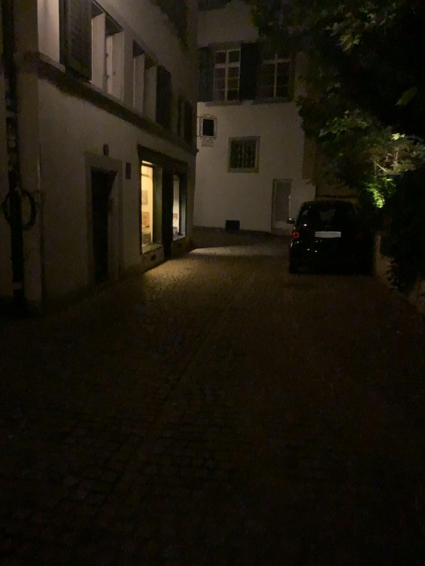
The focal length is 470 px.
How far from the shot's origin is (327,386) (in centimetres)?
386

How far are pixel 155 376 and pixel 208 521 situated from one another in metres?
1.91

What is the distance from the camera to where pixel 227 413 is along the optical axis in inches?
134

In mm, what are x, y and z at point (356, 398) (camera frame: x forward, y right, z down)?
(3643, 1115, 935)

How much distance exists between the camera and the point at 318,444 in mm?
2959

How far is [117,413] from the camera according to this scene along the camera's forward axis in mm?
3340

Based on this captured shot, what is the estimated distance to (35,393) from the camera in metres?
3.58

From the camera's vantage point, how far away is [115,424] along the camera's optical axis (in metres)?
3.18

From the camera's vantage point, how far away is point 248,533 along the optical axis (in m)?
2.18

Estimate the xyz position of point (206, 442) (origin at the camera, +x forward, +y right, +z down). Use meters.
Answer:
(2.99, -0.04, 1.05)

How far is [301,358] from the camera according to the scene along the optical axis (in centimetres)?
457

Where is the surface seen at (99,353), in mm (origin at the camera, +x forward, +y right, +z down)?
(4527, -1072, 738)

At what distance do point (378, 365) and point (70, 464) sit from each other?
2.89 metres

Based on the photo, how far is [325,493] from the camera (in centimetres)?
247
